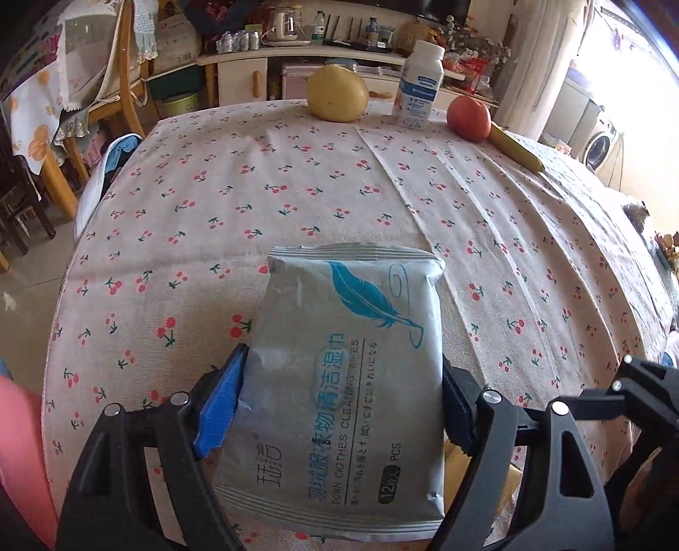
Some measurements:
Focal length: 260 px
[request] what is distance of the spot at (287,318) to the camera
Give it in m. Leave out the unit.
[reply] 0.105
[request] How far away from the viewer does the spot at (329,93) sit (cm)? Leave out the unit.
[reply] 25.2
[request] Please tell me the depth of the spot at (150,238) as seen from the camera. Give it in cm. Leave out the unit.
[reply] 16.1
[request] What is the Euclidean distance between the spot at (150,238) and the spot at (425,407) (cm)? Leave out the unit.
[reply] 20.6
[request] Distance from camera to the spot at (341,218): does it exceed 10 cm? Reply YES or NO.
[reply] YES
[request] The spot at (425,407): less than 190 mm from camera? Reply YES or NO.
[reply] YES
